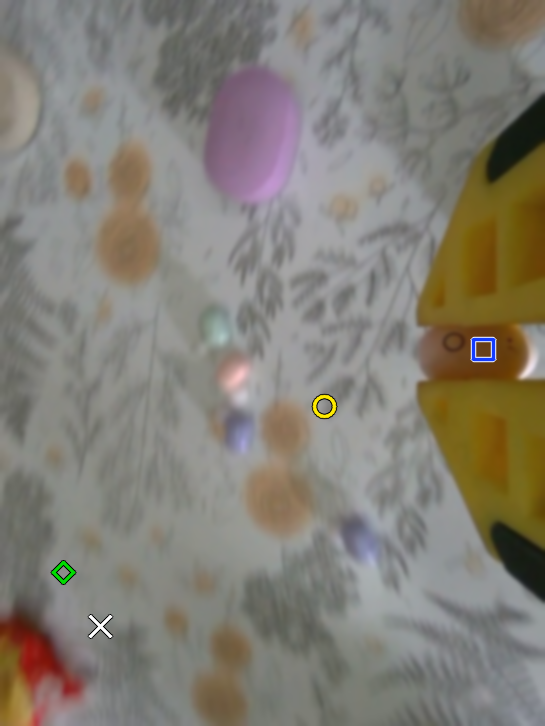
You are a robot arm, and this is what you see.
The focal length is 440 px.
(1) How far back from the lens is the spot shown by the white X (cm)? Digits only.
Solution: 30.9
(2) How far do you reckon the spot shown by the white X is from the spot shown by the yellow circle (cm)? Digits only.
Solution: 23.3
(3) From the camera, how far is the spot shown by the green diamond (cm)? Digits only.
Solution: 31.5
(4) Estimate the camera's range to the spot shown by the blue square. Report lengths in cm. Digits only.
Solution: 8.6
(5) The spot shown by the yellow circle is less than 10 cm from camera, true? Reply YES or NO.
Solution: NO
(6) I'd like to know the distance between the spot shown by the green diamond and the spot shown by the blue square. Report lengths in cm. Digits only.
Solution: 33.6
